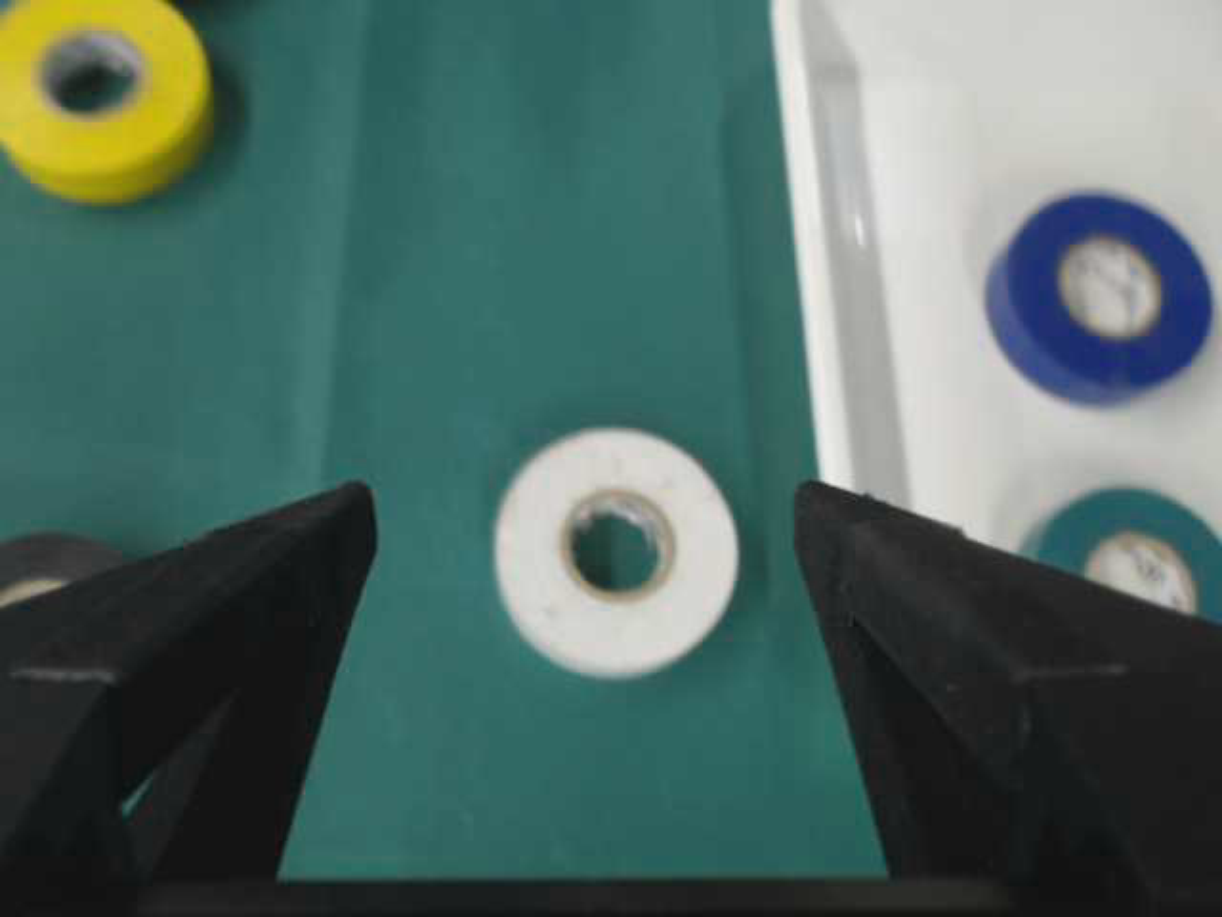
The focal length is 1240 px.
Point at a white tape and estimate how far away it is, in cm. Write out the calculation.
Pixel: (615, 551)
Edges: (616, 430), (616, 677)
Size in pixels = 677 − 430 = 247 px
True size ≈ 7.7 cm
Depth = focal length × true size / size in pixels = 1240 × 7.7 / 247 = 38.7 cm
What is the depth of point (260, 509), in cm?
38.8
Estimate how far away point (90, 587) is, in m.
0.110
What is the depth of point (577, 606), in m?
0.374
